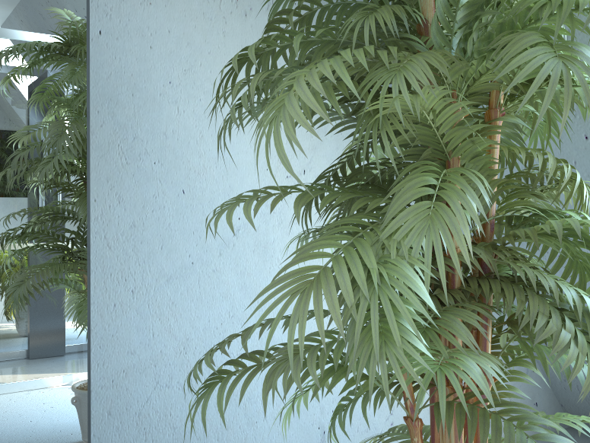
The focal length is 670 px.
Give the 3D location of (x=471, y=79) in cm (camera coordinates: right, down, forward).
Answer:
(32, -26, 121)

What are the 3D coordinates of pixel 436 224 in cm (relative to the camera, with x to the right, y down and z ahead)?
(20, 0, 97)

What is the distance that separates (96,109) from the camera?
77.2 inches

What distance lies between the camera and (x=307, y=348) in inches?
42.7

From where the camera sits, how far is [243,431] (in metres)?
2.23

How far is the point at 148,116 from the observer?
2.05m

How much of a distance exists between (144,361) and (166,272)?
270 mm

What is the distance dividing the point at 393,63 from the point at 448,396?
592 millimetres

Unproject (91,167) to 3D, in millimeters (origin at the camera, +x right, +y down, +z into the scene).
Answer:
(-587, -158, 1955)

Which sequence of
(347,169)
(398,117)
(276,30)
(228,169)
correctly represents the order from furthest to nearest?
(228,169) → (347,169) → (276,30) → (398,117)

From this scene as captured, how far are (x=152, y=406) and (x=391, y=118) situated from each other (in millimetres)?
1351

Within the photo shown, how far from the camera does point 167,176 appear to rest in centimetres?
208

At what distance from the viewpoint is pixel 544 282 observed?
1101mm

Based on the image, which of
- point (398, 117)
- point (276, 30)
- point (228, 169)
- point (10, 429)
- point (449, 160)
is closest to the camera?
point (398, 117)

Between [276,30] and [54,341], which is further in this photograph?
[54,341]

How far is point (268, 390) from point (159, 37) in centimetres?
131

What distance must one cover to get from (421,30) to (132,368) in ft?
4.32

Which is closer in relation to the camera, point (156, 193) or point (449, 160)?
point (449, 160)

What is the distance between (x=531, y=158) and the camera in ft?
4.49

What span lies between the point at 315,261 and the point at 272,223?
223mm

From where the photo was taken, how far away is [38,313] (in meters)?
1.89

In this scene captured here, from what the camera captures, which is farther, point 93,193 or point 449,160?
point 93,193

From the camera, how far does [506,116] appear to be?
48.7 inches
